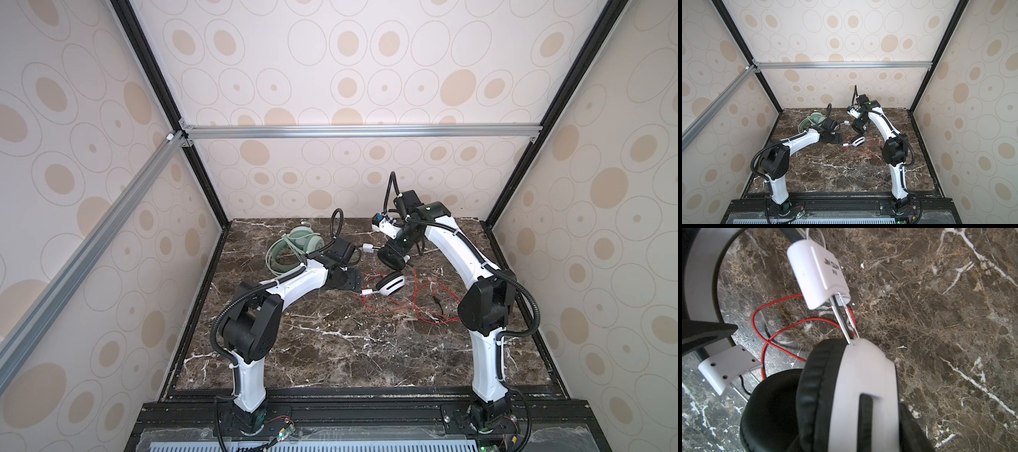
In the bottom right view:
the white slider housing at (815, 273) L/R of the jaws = left
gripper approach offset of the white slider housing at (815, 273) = 1.9 cm
